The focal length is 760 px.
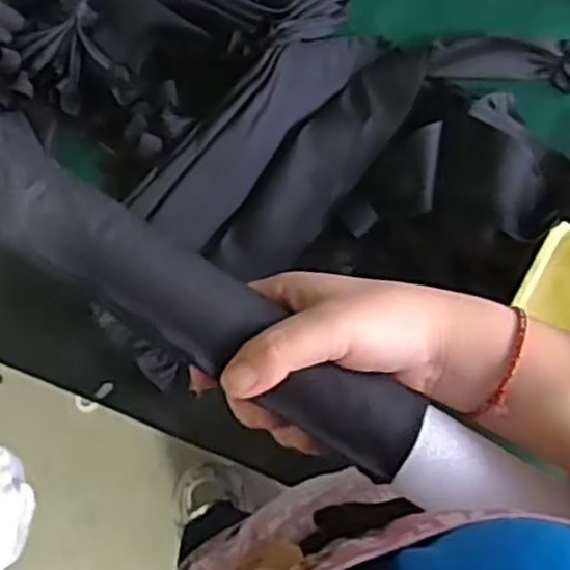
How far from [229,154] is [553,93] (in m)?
0.370

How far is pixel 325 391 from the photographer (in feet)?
1.181

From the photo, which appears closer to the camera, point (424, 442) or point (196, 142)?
point (424, 442)

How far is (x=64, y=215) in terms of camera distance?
0.342m

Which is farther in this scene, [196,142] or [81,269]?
[196,142]

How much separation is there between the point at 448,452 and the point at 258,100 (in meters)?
0.466

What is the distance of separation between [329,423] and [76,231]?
5.67 inches

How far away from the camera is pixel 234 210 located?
75.7 centimetres

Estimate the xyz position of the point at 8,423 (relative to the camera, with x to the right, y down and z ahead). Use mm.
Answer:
(-536, 258, 1536)

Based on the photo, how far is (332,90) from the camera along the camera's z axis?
0.770 m

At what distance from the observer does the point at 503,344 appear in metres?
0.373

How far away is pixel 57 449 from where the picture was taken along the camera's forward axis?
153.7cm

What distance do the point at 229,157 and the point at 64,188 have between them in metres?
0.403

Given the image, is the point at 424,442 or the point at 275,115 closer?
the point at 424,442

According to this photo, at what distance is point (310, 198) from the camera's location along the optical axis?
2.465ft

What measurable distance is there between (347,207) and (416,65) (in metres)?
0.165

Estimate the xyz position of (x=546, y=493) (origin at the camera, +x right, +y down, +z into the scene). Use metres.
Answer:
(0.126, 0.097, 0.390)

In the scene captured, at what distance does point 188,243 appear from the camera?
2.403ft

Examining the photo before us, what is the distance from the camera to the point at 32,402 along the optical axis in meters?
1.541

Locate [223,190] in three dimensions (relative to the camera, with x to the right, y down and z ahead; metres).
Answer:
(-0.060, -0.095, 0.745)

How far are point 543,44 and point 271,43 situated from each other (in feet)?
0.937
